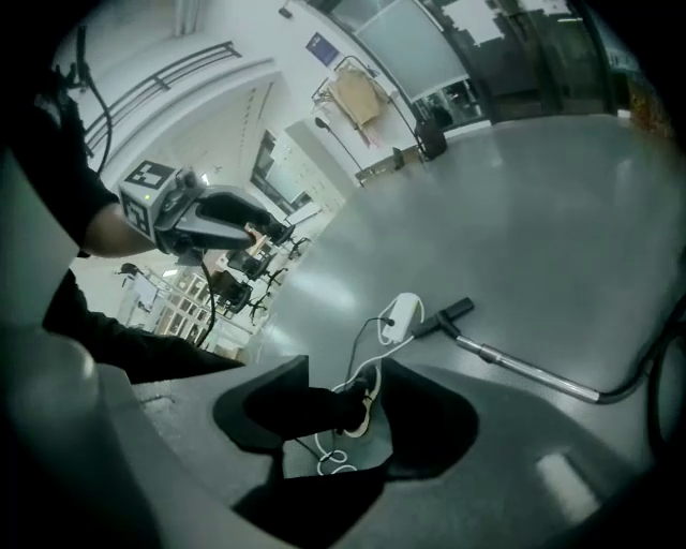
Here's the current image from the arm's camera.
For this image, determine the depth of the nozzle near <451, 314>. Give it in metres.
approx. 0.533 metres

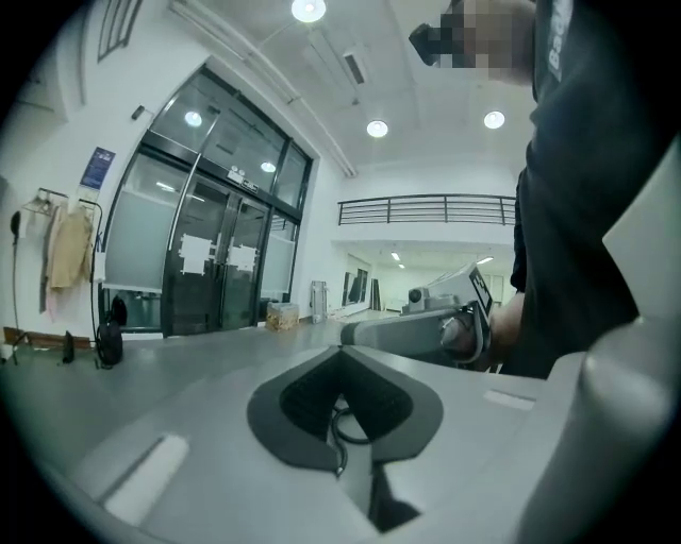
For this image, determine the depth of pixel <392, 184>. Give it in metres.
approx. 4.181 metres

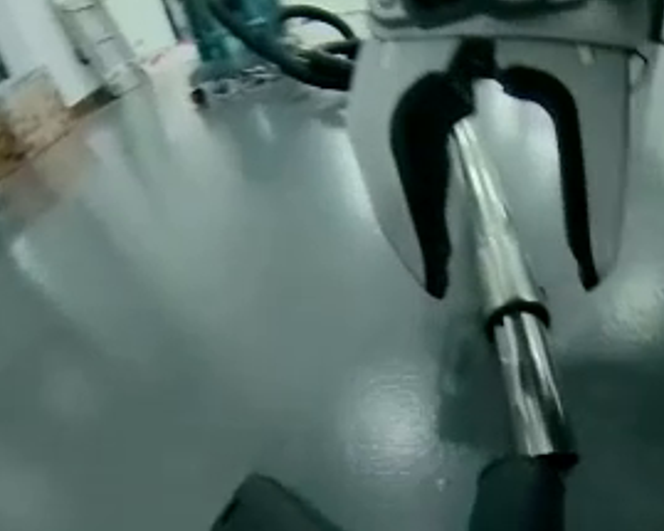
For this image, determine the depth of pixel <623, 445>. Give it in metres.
approx. 0.141 metres

